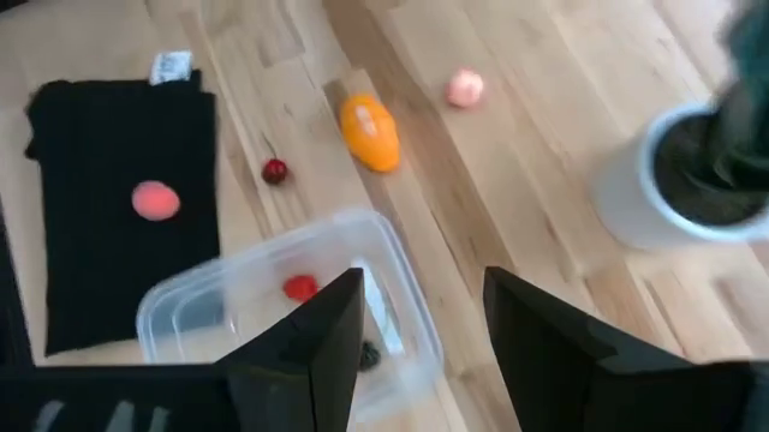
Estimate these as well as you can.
- Would moving the gripper 40 centimetres in its pointing direction leave it still before the red cherry seen at x=300, y=287?
(1) Yes
(2) No
- (2) No
- Estimate the sideways and vertical offset of the red cherry seen at x=300, y=287 from the gripper's line of sight.
(1) 8.2 centimetres to the left; 10.3 centimetres down
(2) 8.2 centimetres to the right; 10.3 centimetres down
(3) 8.2 centimetres to the left; 10.3 centimetres up
(4) 8.2 centimetres to the right; 10.3 centimetres up
- (1) 8.2 centimetres to the left; 10.3 centimetres down
